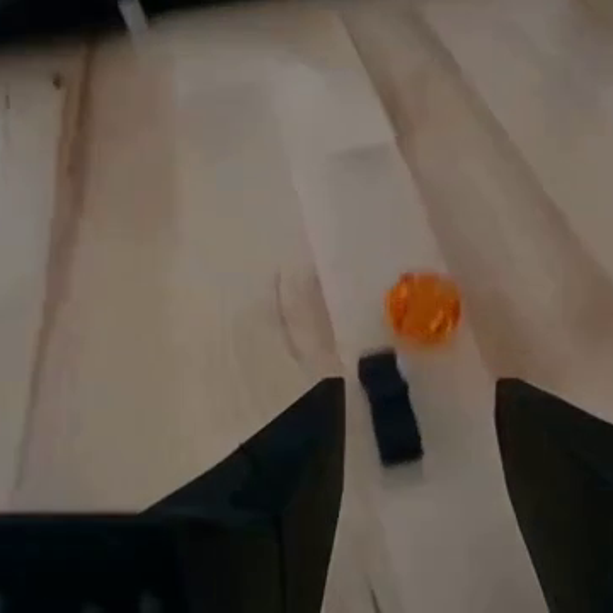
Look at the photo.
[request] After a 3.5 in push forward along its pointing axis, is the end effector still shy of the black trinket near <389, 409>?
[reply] no
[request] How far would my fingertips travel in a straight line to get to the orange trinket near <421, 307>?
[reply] 3 in
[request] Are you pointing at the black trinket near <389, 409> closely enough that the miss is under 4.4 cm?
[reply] yes
